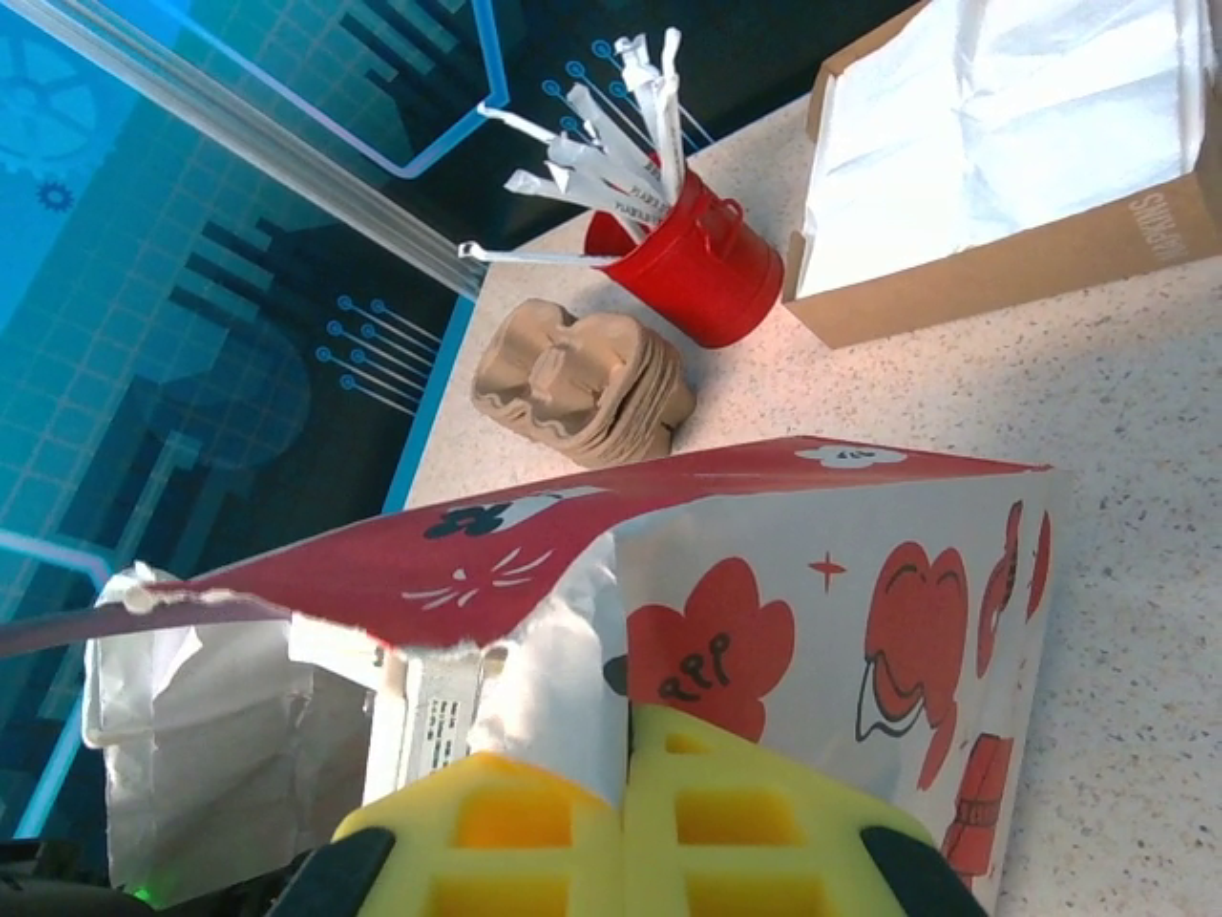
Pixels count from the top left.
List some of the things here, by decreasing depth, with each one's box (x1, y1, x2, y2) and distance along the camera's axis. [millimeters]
white paper sheet: [798, 0, 1214, 296], 411 mm
cardboard box: [783, 4, 1222, 348], 333 mm

